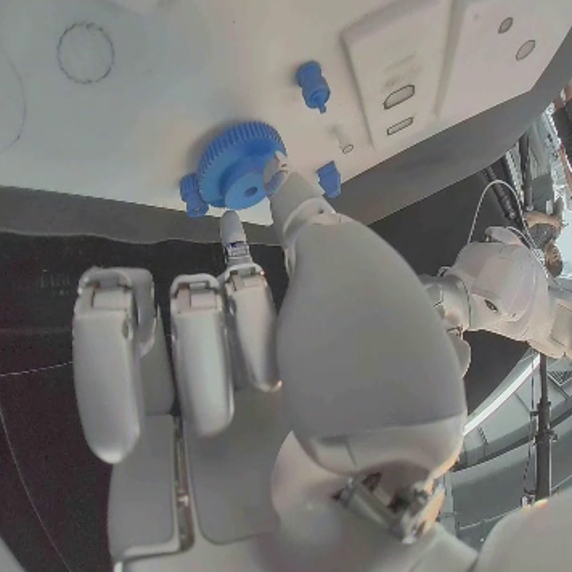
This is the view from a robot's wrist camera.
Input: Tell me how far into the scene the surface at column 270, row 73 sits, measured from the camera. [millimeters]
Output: roughly 85 millimetres
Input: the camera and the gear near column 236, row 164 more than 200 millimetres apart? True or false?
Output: false
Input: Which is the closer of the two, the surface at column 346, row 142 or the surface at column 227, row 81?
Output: the surface at column 227, row 81
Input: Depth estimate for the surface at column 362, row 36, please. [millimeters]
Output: roughly 69 millimetres
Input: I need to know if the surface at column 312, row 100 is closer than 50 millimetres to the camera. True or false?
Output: false
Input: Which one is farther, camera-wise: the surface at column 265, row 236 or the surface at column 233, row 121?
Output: the surface at column 265, row 236
